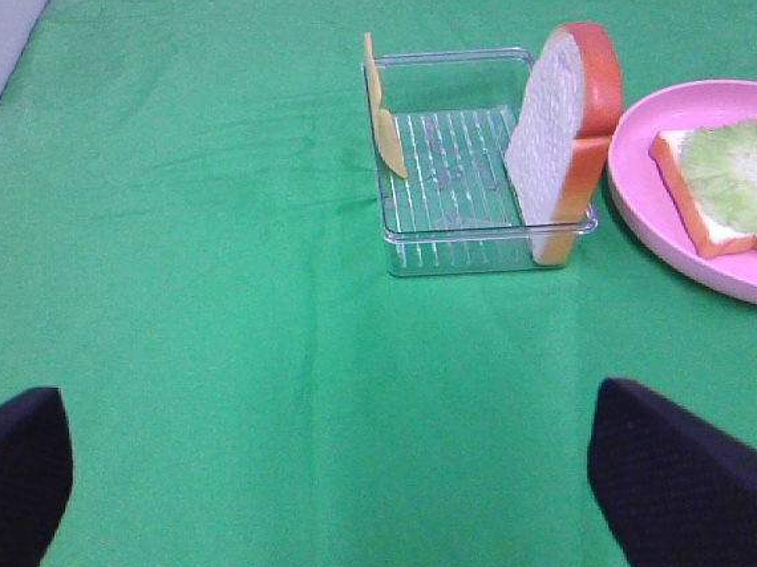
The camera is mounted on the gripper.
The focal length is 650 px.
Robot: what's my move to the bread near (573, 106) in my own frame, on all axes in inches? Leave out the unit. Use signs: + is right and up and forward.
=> (+5, +1, +11)
